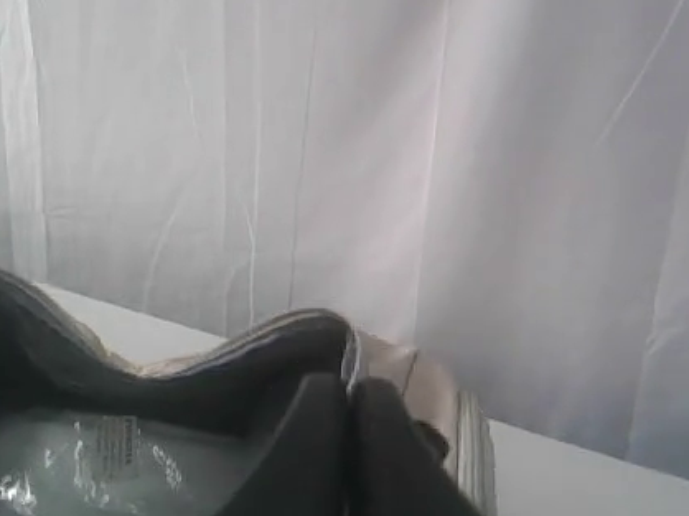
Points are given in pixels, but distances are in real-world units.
1. Please determine how far apart the spot at (61, 119) and the spot at (27, 167) are. Roughly is fine.
around 10 centimetres
2. Please determine how far apart the spot at (333, 482) and the spot at (615, 284) are. Roughly is fine.
around 79 centimetres
3. Please determine how far apart the spot at (137, 429) and the spot at (277, 159) are. Roughly is fine.
around 42 centimetres
4. between the spot at (277, 159) and the spot at (409, 437) which is further from camera
the spot at (277, 159)
5. Ranking the spot at (333, 482) and the spot at (61, 119) by distance from the camera, which comes out farther?
the spot at (61, 119)
6. Say which is nearer to the lens: the spot at (27, 167) or the spot at (615, 284).
the spot at (615, 284)
7. Work out how far the spot at (137, 429) is from the camera's viewpoint. Roughly is fine.
around 60 centimetres
